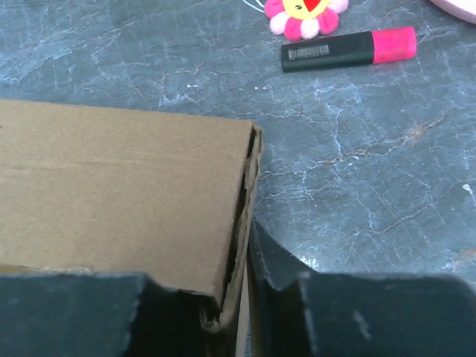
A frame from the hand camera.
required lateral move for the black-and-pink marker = Right.
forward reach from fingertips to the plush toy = 18.0 cm.
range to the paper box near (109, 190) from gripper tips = 6.4 cm.
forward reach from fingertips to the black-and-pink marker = 14.7 cm.
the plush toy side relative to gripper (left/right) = Right.
